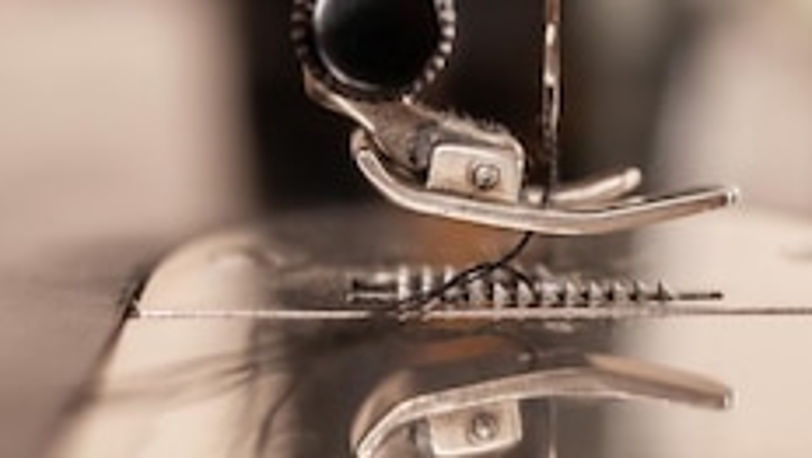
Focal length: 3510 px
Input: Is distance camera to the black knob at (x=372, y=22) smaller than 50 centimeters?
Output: yes
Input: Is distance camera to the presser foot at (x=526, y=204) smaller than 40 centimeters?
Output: yes
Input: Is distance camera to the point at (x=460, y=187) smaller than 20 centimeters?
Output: no
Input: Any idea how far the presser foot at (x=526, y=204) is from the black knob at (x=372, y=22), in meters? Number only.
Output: 0.019
